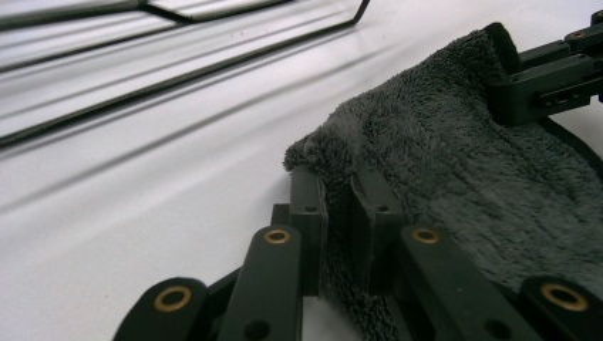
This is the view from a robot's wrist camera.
1. Does the towel @ [461, 176] lie beyond 20 cm of the camera? Write 1 for yes and 0 for no.
0
2. Estimate the distance from the camera to pixel [556, 249]. A rough figure will do.
11 cm
3. Between pixel [142, 256] and pixel [273, 53], which is further from where the shot was taken?
pixel [273, 53]
4. What's the distance to pixel [376, 269] from the camera position? A rough figure will do.
8 cm
5. Less than 10 cm between the lens and pixel [572, 206]? Write 1 for yes and 0 for no.
0
6. Which of these two is further from the camera: pixel [555, 95], pixel [425, 259]?
pixel [555, 95]
7. Calculate the distance from the towel @ [461, 176] to pixel [376, 269]. A rough figure will do.
7 cm
